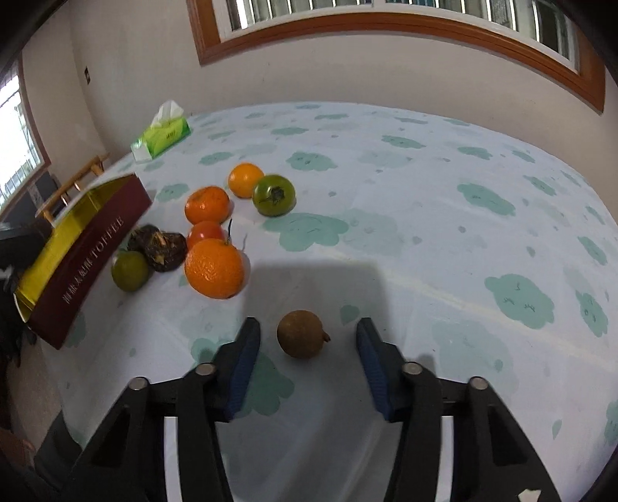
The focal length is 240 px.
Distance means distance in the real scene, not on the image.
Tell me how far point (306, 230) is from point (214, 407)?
146 mm

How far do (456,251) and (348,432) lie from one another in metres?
0.14

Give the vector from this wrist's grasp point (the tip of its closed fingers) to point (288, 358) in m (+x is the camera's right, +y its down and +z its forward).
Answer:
(-0.011, 0.015, -0.008)

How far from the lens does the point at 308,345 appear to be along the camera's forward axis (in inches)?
4.20

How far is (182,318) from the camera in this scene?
14.5 cm

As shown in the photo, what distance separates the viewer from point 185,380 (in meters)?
0.07

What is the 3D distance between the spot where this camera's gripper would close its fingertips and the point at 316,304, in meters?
0.02

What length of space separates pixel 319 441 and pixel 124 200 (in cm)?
30.6

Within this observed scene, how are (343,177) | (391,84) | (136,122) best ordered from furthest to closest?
1. (136,122)
2. (391,84)
3. (343,177)

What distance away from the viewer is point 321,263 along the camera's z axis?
0.531 feet

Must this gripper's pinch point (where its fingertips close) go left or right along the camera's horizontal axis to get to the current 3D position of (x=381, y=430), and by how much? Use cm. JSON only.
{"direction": "right", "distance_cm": 3.4}

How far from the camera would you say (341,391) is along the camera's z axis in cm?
10.6

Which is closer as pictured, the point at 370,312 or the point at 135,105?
the point at 370,312

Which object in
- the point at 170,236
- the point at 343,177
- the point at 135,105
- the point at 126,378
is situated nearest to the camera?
the point at 126,378

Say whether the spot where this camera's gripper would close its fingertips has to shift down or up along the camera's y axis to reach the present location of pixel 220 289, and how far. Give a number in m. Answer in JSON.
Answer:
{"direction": "up", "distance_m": 0.020}

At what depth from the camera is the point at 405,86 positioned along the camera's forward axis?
50.9 centimetres

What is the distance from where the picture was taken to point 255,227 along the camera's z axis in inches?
7.74

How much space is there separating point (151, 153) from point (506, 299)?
2.037ft

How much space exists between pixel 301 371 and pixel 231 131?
46.3 cm

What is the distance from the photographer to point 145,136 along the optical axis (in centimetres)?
39.2

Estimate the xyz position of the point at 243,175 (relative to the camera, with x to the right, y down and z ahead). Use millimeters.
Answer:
(-60, -82, 209)

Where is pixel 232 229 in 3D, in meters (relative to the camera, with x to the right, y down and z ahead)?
(-0.066, -0.028, 0.199)

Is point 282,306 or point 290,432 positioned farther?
point 282,306

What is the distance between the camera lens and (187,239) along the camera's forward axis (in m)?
0.16

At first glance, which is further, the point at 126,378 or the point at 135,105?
the point at 135,105

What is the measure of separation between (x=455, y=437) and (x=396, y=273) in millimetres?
112

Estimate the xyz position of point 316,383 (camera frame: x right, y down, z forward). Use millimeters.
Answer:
(4, 62, 111)
